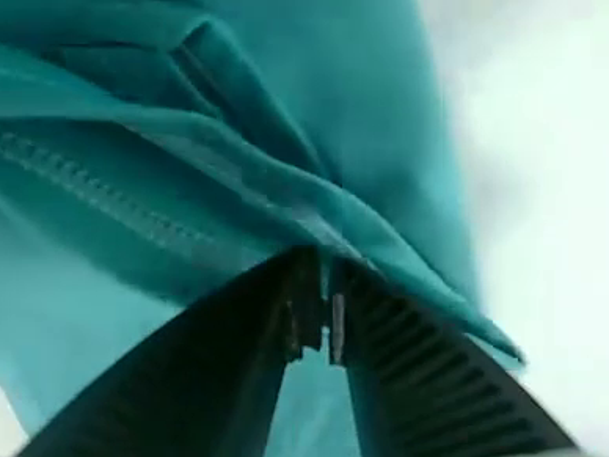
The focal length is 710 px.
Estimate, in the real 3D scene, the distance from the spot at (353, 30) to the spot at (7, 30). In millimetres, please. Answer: 65 mm
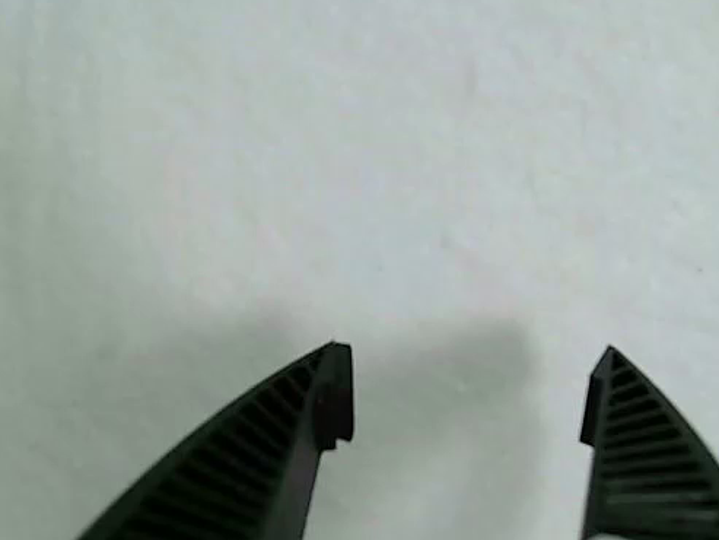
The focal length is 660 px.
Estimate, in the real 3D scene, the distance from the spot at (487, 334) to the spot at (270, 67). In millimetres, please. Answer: 77 mm
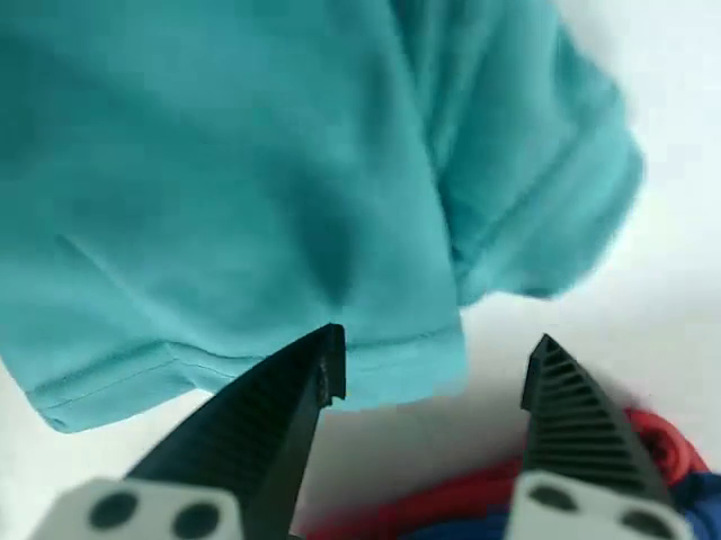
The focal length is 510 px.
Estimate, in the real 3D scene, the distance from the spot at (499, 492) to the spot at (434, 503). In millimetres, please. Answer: 25 mm
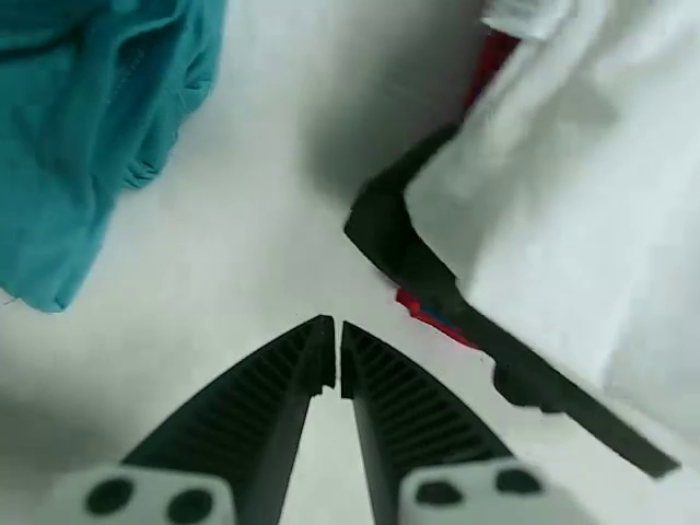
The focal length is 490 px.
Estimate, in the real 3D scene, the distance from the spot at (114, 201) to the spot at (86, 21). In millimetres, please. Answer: 61 mm
